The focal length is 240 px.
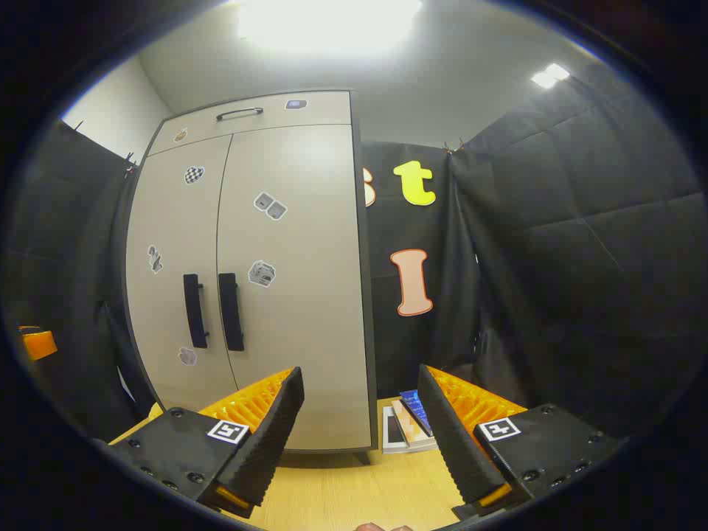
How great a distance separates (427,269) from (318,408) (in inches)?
31.22

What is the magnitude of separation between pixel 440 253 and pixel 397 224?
248mm

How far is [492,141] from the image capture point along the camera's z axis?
750 mm

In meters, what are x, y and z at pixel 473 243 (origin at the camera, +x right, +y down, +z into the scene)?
(0.540, -0.114, 0.961)

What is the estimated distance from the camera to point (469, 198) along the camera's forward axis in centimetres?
96.1

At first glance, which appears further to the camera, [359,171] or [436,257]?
[436,257]

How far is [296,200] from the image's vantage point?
38.2 centimetres

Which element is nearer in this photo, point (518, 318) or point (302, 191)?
point (302, 191)

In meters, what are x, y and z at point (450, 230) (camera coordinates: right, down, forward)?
(0.453, -0.188, 1.025)

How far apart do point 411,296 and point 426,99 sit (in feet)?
4.37

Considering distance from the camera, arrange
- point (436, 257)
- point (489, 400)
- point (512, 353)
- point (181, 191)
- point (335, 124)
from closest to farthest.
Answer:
point (489, 400) < point (181, 191) < point (335, 124) < point (512, 353) < point (436, 257)

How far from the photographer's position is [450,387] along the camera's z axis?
0.346 feet

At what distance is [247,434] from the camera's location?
6.0 centimetres

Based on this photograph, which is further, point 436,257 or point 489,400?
point 436,257

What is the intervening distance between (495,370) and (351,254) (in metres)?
0.90

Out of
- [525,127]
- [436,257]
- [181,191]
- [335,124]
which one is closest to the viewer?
[181,191]

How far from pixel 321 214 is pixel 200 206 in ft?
0.77

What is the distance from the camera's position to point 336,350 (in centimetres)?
37.2

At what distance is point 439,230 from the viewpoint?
1025 mm

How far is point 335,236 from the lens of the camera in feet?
1.26

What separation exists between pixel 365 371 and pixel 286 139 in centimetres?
52.0

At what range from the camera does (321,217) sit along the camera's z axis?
385mm

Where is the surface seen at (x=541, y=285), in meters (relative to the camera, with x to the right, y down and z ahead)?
(0.622, 0.070, 0.597)
